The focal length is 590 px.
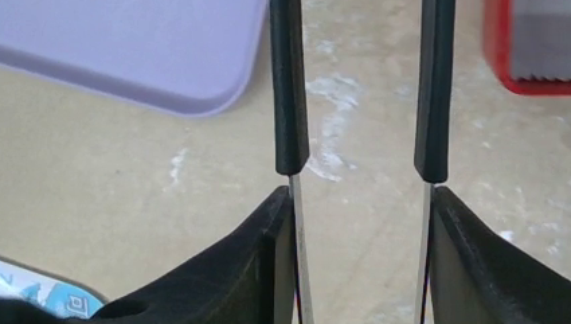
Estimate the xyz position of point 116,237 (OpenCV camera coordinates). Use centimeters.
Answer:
(-9.8, 4.4, 36.6)

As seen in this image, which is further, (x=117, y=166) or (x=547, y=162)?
(x=117, y=166)

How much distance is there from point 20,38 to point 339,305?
23.2cm

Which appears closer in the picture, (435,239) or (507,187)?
(435,239)

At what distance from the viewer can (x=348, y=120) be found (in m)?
0.31

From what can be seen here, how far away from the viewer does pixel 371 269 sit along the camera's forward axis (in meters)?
0.34

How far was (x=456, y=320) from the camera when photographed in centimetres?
9.5

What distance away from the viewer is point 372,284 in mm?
341

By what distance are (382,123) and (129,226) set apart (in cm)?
16.2

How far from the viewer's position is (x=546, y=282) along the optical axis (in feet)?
0.27

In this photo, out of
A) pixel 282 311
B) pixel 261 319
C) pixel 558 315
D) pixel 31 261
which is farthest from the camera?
pixel 31 261

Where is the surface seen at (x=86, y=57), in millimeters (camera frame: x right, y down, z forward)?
(-106, -57, 331)

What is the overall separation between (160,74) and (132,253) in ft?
0.37

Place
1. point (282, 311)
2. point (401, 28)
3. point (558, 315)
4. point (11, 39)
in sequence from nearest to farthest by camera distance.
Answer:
point (558, 315) → point (282, 311) → point (401, 28) → point (11, 39)

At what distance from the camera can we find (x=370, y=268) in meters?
0.34

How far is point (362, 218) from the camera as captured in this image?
0.33 meters

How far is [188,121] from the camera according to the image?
13.11 inches

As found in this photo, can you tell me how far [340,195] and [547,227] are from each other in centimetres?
11.7

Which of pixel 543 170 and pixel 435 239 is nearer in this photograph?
pixel 435 239

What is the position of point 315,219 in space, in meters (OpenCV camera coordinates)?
(0.018, 0.033, 0.336)

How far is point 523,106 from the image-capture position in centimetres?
29.1

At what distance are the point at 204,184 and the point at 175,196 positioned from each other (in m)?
0.02

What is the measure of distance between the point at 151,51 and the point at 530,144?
208mm
